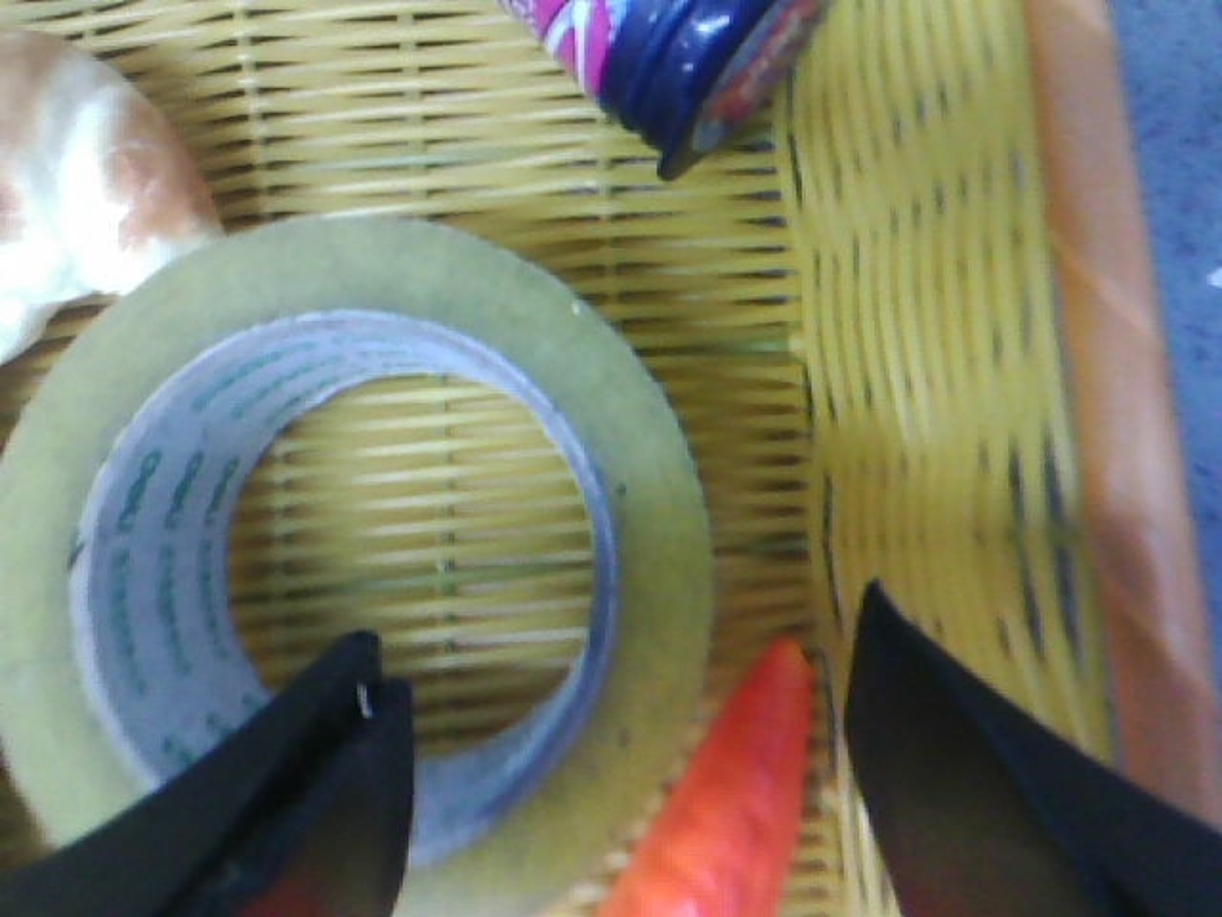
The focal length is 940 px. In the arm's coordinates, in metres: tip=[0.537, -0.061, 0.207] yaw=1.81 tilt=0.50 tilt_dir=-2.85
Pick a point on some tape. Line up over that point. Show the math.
Tape: at (138, 440)
Spot straight below the gripper: (633, 674)
Offset right in the picture ≈ -0.075 m
Offset up in the picture ≈ 0.037 m
Picture right, in the arm's axes = (cos(yaw), sin(yaw)) = (cos(1.81), sin(1.81)) = (-0.237, 0.972)
Picture up, in the arm's axes = (-sin(yaw), cos(yaw)) = (-0.972, -0.237)
Move = offset right * picture right + offset up * picture up = -0.075 * (-0.237, 0.972) + 0.037 * (-0.972, -0.237) = (-0.018, -0.082) m
New position = tip + move = (0.537, -0.061) + (-0.018, -0.082) = (0.519, -0.143) m
Length of the move = sqrt((-0.018)^2 + (-0.082)^2) = 0.084 m
Lined up before moving (within 0.02 m)? 0.084 >= 0.02, so no
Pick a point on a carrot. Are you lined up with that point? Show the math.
Carrot: at (715, 854)
Spot straight below the gripper: (633, 674)
Offset right in the picture ≈ 0.012 m
Offset up in the picture ≈ -0.033 m
Picture right, in the arm's axes = (cos(yaw), sin(yaw)) = (cos(1.81), sin(1.81)) = (-0.237, 0.972)
Picture up, in the arm's axes = (-sin(yaw), cos(yaw)) = (-0.972, -0.237)
Move = offset right * picture right + offset up * picture up = 0.012 * (-0.237, 0.972) + (-0.033) * (-0.972, -0.237) = (0.029, 0.019) m
New position = tip + move = (0.537, -0.061) + (0.029, 0.019) = (0.566, -0.042) m
Length of the move = sqrt(0.029^2 + 0.019^2) = 0.035 m
Lined up (within 0.02 m)? 0.035 >= 0.02, so no
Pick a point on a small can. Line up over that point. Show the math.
Small can: at (680, 71)
Spot straight below the gripper: (633, 674)
Offset right in the picture ≈ 0.010 m
Offset up in the picture ≈ 0.097 m
Picture right, in the arm's axes = (cos(yaw), sin(yaw)) = (cos(1.81), sin(1.81)) = (-0.237, 0.972)
Picture up, in the arm's axes = (-sin(yaw), cos(yaw)) = (-0.972, -0.237)
Move = offset right * picture right + offset up * picture up = 0.010 * (-0.237, 0.972) + 0.097 * (-0.972, -0.237) = (-0.097, -0.013) m
New position = tip + move = (0.537, -0.061) + (-0.097, -0.013) = (0.440, -0.074) m
Length of the move = sqrt((-0.097)^2 + (-0.013)^2) = 0.098 m
Lined up before moving (within 0.02 m)? 0.098 >= 0.02, so no
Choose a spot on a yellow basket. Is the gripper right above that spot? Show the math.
Yellow basket: at (884, 304)
Spot straight below the gripper: (633, 674)
Offset right in the picture ≈ 0.045 m
Offset up in the picture ≈ 0.060 m
Picture right, in the arm's axes = (cos(yaw), sin(yaw)) = (cos(1.81), sin(1.81)) = (-0.237, 0.972)
Picture up, in the arm's axes = (-sin(yaw), cos(yaw)) = (-0.972, -0.237)
Move = offset right * picture right + offset up * picture up = 0.045 * (-0.237, 0.972) + 0.060 * (-0.972, -0.237) = (-0.069, 0.030) m
New position = tip + move = (0.537, -0.061) + (-0.069, 0.030) = (0.468, -0.031) m
Length of the move = sqrt((-0.069)^2 + 0.030^2) = 0.075 m
Lined up (within 0.02 m)? 0.075 >= 0.02, so no
